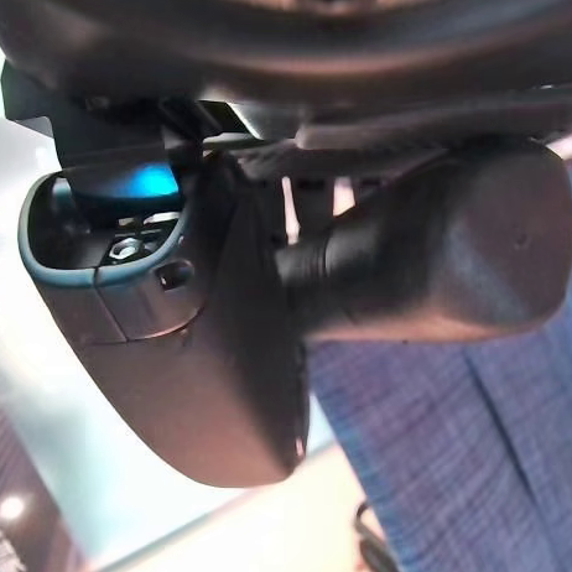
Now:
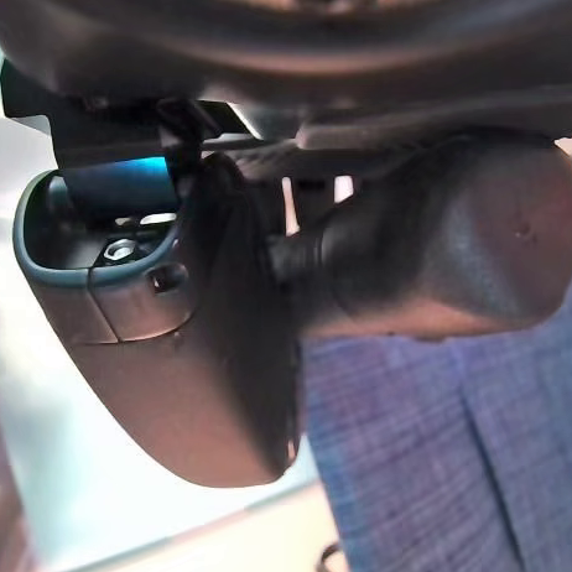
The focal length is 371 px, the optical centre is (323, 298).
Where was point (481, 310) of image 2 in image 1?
moved
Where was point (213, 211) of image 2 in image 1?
on the gripper
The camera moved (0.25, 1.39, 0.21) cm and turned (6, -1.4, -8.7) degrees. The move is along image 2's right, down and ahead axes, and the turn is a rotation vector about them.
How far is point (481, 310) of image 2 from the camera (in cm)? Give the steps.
Same point in image 1: it moved, so can't triangulate
Depth by eye ≈ 6.0 cm
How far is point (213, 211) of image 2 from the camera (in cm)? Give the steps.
Same point in image 1: it moves with the camera, so can't triangulate
Depth by eye ≈ 6.0 cm
